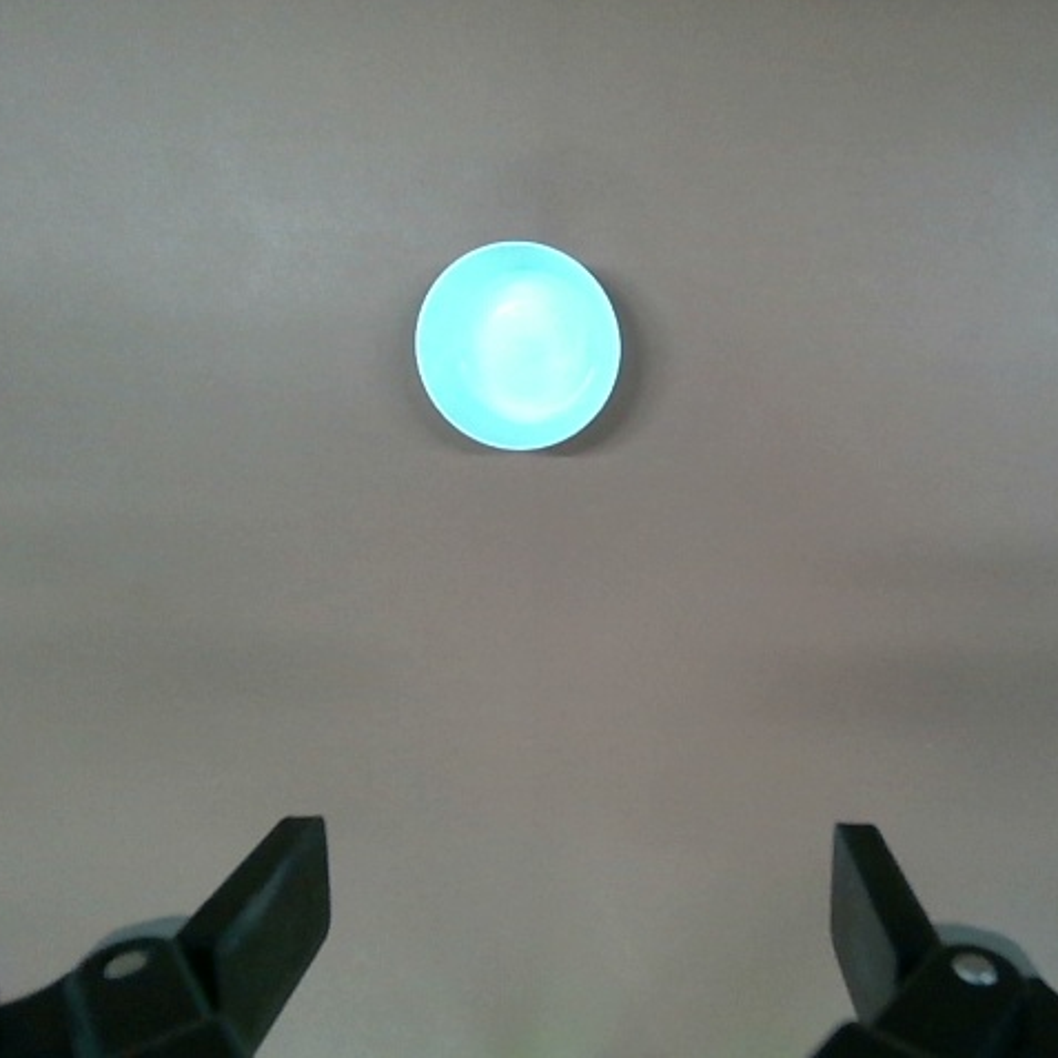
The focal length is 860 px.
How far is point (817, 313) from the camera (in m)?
0.53
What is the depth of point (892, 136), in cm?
51.0
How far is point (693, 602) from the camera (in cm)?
57.3
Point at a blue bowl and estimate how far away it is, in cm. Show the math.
Location: (517, 327)
Endpoints: (517, 242), (517, 449)
Size in the image = 449 - 242 = 207 px
Actual size ~ 12.1 cm
Distance = focal length * actual size / size in the image = 860 * 12.1 / 207 = 50.3 cm
